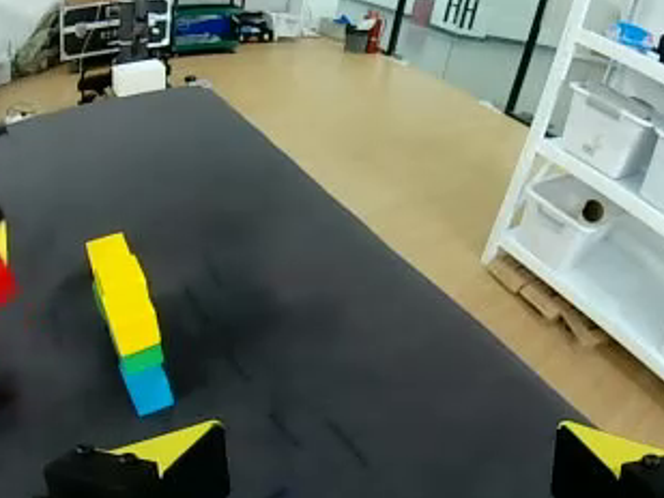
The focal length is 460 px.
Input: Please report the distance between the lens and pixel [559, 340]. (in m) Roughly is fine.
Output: 1.43
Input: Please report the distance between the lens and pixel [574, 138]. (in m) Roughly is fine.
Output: 1.28
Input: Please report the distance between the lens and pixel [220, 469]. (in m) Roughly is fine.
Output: 0.10
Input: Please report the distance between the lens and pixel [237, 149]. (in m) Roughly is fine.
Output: 0.64
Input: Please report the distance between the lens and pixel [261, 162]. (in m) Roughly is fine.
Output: 0.62
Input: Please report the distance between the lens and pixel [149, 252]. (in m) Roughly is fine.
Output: 0.44
